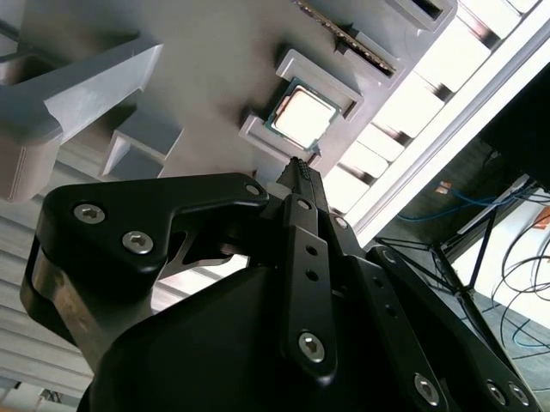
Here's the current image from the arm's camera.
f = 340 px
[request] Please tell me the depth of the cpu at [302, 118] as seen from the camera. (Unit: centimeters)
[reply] 22.2 cm
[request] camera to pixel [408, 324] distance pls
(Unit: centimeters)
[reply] 8.5 cm
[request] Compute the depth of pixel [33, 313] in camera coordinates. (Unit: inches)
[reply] 3.5 in
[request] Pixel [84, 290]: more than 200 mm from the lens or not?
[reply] nope
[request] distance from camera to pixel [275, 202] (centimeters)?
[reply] 12.8 cm
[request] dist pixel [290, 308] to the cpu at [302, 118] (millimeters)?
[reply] 169 mm
